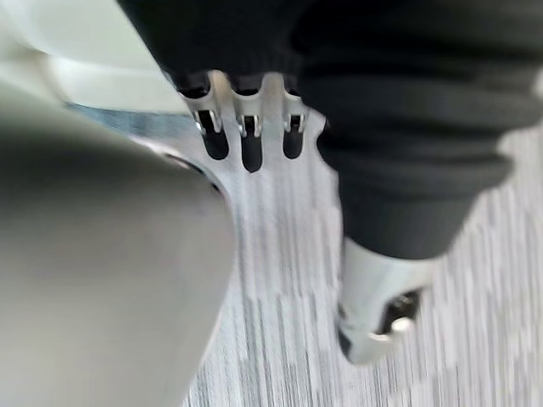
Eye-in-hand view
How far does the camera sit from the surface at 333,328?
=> ~68.0 cm
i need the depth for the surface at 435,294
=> ~83.9 cm
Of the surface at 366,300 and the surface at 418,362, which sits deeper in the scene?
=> the surface at 418,362
